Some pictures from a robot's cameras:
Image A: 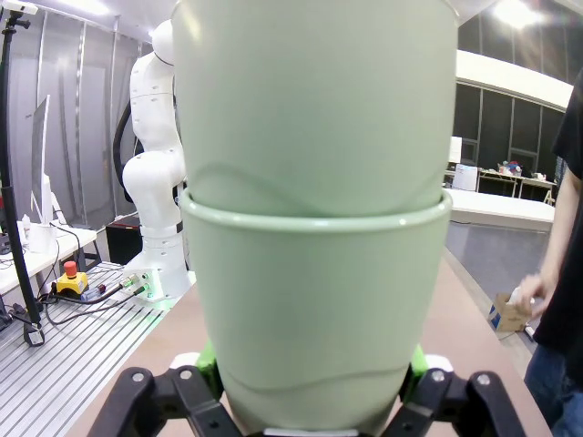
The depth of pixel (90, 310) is 75.4 centimeters.
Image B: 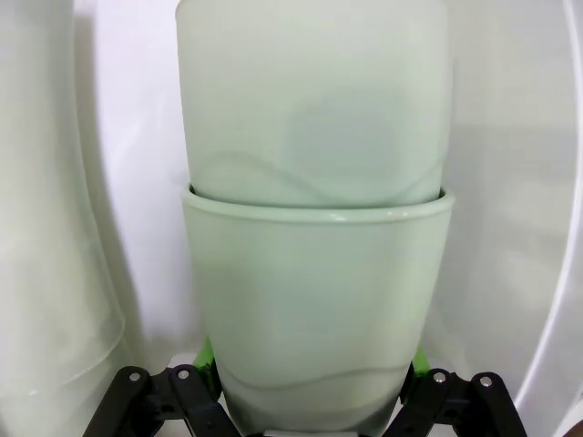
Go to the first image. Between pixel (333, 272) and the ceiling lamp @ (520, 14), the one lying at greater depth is the ceiling lamp @ (520, 14).
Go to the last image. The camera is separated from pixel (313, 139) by 6.1 centimeters.
